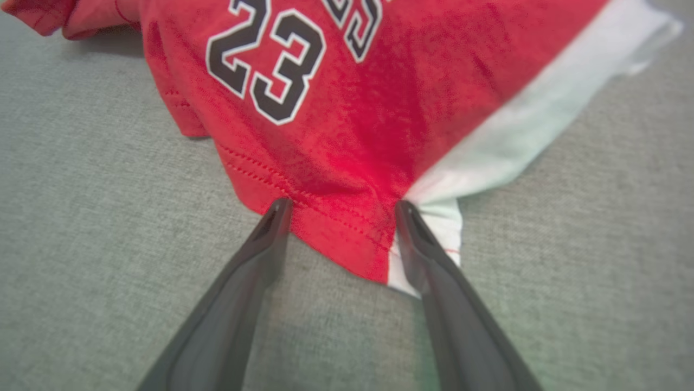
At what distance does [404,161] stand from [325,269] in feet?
0.14

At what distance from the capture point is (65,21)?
0.438ft

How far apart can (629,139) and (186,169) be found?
0.585 ft

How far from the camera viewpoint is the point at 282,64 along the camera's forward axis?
7.9 cm

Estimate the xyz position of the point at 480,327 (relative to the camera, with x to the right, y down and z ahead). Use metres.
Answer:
(0.031, 0.031, 0.060)

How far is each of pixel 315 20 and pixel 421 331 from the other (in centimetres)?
9.4

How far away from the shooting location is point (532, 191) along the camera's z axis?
93 millimetres

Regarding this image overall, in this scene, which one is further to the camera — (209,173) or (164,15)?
(209,173)

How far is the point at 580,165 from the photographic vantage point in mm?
96

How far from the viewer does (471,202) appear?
0.304ft

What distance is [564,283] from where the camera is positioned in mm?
79

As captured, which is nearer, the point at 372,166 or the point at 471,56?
the point at 471,56

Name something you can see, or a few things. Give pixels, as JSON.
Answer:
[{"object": "white band", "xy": [542, 109]}]

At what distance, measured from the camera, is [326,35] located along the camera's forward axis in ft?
0.25

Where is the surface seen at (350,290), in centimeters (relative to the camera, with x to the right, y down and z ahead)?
(0.2, 3.1, 8.3)

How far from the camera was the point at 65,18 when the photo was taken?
0.13m

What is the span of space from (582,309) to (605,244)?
0.02 m
